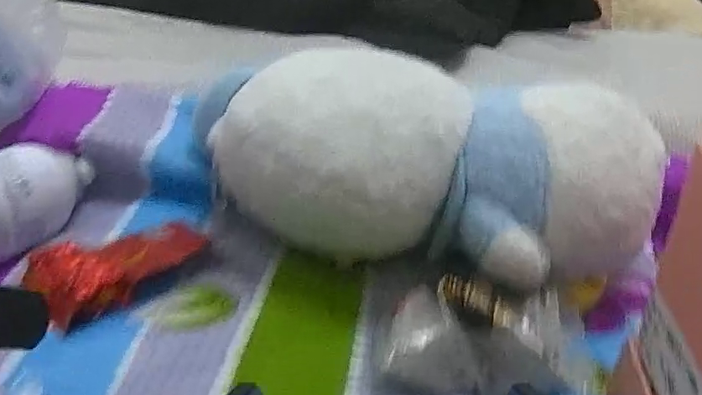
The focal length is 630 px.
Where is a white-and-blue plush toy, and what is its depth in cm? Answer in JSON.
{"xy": [363, 153], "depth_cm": 27.5}
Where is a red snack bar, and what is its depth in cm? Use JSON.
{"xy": [79, 283], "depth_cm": 26.6}
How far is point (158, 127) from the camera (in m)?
0.38
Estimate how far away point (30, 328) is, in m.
0.17
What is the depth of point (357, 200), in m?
0.28
